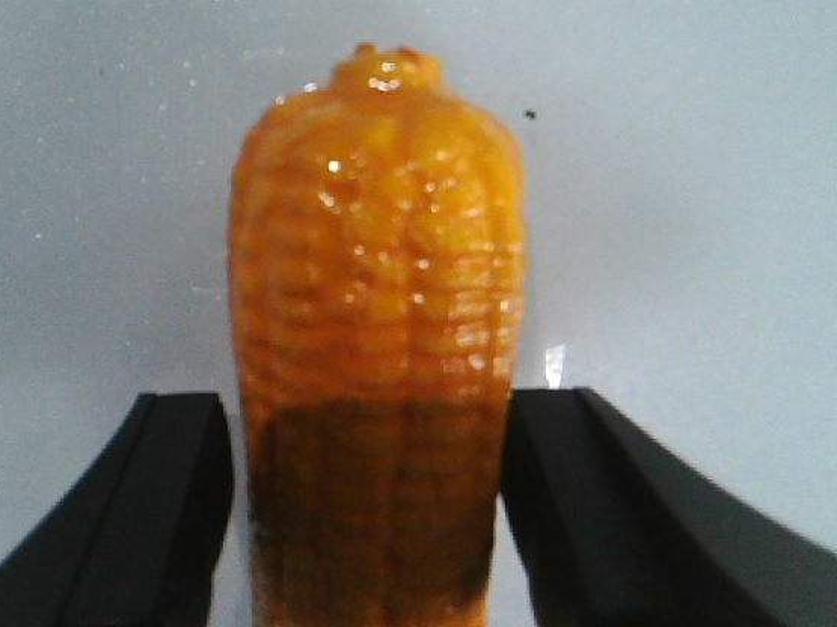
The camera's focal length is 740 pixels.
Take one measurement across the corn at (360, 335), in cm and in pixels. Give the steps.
Real size ≈ 3.9 cm
Endpoints: (233, 335), (518, 335)
Apparent size = 518 − 233 = 285 px
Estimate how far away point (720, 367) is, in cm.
13.8
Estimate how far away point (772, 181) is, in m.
0.131
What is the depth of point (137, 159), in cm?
12.9
